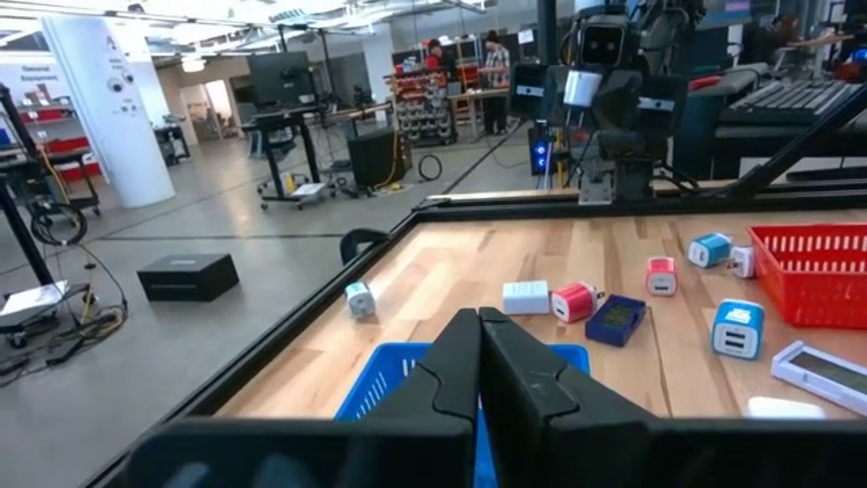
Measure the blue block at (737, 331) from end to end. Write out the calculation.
True size ≈ 4.4 cm
Opposite edges: (733, 355), (742, 302)
Size in pixels = √((742 - 733)² + (355 - 302)²) = 54 px
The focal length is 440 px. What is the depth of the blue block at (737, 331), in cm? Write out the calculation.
Depth = focal length × true size / size in pixels = 440 × 4.4 / 54 = 35.9 cm
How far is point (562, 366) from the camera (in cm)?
7.3
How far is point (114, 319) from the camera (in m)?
2.569
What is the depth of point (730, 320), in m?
0.348
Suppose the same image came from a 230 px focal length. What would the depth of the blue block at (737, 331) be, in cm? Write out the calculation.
Depth = focal length × true size / size in pixels = 230 × 4.4 / 54 = 18.7 cm
